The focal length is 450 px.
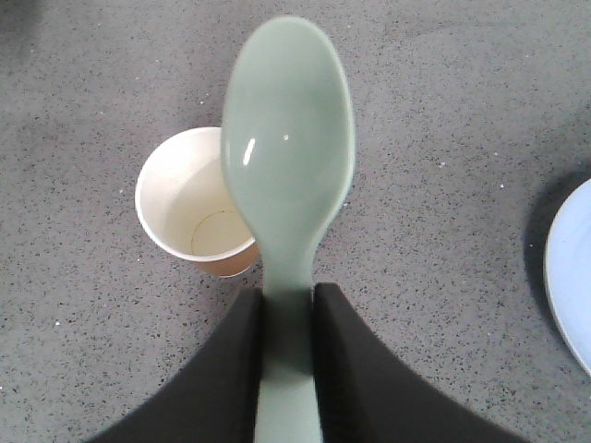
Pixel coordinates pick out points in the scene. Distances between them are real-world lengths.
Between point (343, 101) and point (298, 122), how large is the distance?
18 millimetres

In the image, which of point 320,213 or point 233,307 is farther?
point 320,213

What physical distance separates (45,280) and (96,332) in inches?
2.56

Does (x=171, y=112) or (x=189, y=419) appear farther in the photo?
(x=171, y=112)

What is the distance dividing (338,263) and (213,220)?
0.12m

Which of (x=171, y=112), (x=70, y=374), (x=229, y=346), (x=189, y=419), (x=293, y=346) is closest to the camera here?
(x=189, y=419)

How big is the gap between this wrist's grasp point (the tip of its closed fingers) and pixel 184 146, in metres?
0.21

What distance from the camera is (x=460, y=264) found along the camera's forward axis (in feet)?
1.31

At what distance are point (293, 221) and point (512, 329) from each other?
1.067ft

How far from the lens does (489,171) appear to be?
0.43 meters

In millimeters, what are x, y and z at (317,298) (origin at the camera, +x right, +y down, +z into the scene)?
(7, 23, 106)

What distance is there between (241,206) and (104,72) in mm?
388

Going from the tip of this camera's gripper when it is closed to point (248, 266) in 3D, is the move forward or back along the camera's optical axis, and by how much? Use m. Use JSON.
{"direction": "forward", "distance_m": 0.255}

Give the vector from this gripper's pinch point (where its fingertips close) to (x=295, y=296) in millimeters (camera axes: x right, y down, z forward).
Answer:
(2, -6, -5)

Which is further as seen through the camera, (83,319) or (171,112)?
(171,112)

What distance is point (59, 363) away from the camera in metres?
0.36

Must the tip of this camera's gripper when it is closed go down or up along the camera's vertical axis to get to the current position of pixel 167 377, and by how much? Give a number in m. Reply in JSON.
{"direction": "down", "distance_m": 0.110}

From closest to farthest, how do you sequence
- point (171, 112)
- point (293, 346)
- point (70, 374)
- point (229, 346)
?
point (229, 346) < point (293, 346) < point (70, 374) < point (171, 112)

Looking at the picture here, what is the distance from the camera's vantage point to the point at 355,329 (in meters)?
0.09

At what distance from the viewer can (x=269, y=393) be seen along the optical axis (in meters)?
0.11

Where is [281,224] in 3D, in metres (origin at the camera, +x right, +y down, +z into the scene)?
(-0.001, 0.007, 0.134)

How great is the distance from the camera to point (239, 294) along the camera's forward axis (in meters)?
0.11

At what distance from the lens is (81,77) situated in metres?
0.46

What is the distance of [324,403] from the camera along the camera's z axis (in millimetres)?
98

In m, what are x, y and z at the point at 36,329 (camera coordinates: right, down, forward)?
(-0.203, 0.104, 0.373)

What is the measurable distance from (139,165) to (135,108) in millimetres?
63

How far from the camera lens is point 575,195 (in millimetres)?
398
